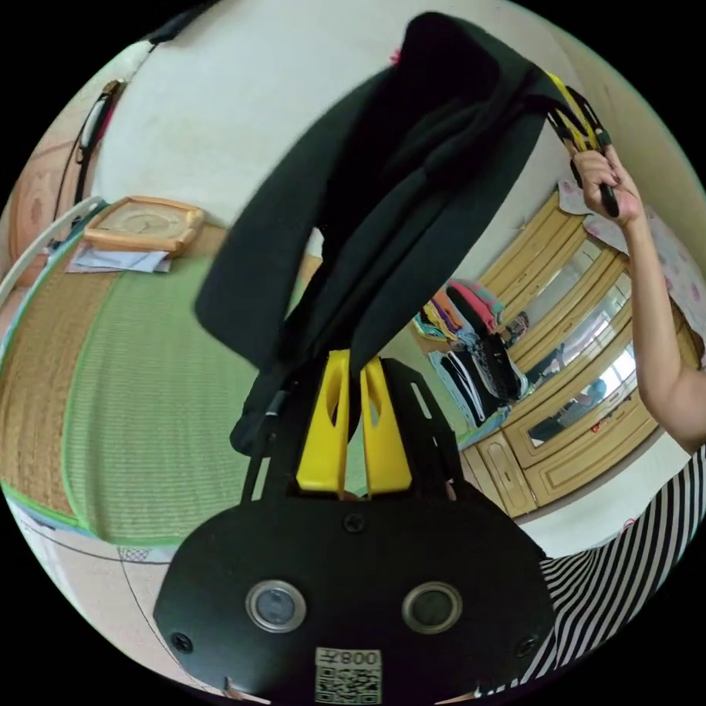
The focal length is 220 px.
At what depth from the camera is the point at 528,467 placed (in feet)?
4.023

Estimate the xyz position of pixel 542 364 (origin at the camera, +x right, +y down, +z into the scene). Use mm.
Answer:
(1521, 80, 1352)

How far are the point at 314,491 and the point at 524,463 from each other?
199.8cm

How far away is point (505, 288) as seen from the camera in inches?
59.09

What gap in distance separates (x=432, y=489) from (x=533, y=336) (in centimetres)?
196.4

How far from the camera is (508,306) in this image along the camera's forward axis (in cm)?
147.8

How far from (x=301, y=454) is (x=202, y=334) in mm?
463

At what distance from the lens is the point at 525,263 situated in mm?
1364

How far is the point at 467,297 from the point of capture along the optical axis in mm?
1370

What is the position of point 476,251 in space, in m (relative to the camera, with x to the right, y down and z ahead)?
(0.963, -0.797, 1.441)

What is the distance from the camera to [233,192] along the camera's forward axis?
2.084 ft

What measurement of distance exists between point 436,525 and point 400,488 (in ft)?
0.058

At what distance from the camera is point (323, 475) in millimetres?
62

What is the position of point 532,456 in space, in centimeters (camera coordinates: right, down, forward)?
(141.3, 79.8, 122.7)

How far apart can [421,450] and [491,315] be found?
61.67 inches

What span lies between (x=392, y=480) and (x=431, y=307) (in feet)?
3.784

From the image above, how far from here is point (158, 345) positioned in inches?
12.90

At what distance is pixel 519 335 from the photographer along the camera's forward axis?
1484 mm
